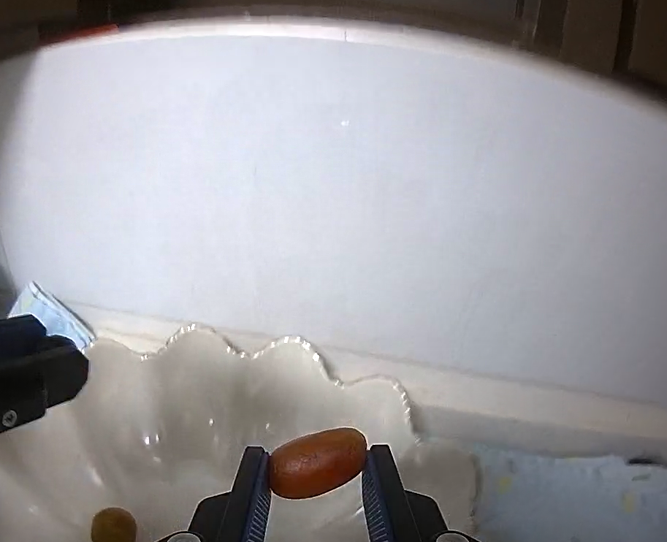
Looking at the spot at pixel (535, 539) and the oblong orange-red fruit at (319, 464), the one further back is the spot at pixel (535, 539).
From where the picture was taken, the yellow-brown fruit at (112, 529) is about 7.2 inches away.
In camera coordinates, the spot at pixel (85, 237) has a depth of 10.6 inches.
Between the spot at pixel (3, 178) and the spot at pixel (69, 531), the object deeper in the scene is the spot at pixel (3, 178).
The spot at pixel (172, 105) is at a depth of 8.7 inches.
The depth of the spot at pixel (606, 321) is 9.5 inches.
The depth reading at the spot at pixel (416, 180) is 8.8 inches.
